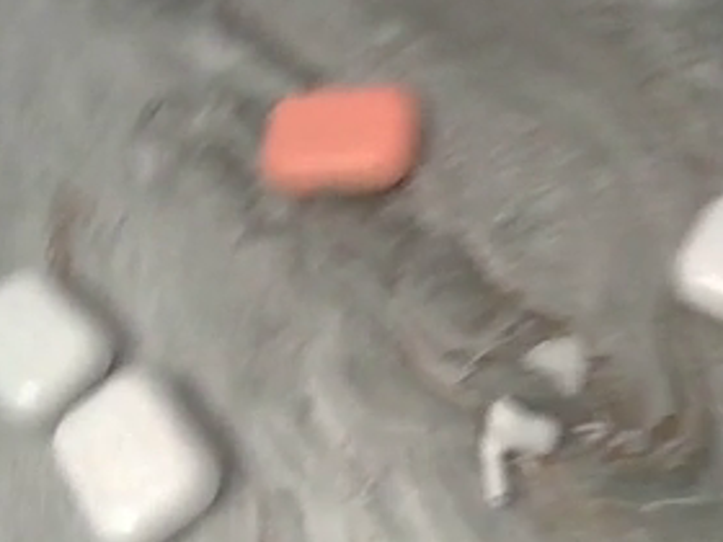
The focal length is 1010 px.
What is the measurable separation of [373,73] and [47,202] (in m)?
0.147

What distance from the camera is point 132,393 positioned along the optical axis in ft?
1.118

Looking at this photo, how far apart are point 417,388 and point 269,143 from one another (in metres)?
0.117

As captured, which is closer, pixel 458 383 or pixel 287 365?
pixel 458 383

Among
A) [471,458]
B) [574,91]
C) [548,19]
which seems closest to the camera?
[471,458]

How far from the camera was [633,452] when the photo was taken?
0.300m

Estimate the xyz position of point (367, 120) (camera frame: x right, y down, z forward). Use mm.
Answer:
(3, -56, 380)

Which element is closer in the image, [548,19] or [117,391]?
[117,391]

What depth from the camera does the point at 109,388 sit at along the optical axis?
345mm

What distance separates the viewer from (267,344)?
1.181 feet

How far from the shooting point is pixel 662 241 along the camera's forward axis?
0.339 m

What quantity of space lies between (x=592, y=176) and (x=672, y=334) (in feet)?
0.234

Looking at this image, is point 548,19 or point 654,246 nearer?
point 654,246

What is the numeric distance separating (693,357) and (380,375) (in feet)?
0.335

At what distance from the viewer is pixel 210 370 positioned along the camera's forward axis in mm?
361

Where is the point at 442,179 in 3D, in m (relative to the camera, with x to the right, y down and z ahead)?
(0.031, -0.034, 0.380)

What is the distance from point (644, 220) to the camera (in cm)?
34.6

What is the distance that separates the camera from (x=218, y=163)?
1.370 feet

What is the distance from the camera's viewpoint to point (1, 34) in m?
0.508

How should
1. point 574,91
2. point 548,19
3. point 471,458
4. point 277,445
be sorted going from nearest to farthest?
point 471,458
point 277,445
point 574,91
point 548,19

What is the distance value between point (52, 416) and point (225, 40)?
0.190 meters

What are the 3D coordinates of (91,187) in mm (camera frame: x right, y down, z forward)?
(-112, -35, 430)

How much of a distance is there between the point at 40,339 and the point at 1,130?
14.3 centimetres
